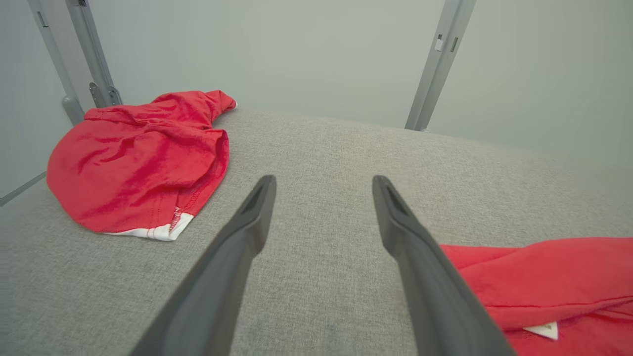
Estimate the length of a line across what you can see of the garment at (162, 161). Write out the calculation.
Actual size ≈ 17.7 cm
Opposite edges: (54, 148), (226, 169)
Size in the image = √((226 − 54)² + (169 − 148)²) = 173 px
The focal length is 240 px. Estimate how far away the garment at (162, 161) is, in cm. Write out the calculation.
Distance from the camera = focal length × actual size ÷ size in the image = 240 × 17.7 ÷ 173 = 24.6 cm
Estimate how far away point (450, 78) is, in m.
0.65
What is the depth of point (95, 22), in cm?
68.0
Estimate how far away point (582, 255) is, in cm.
18.1
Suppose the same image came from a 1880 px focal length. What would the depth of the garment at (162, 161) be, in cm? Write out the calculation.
Distance from the camera = focal length × actual size ÷ size in the image = 1880 × 17.7 ÷ 173 = 192.3 cm
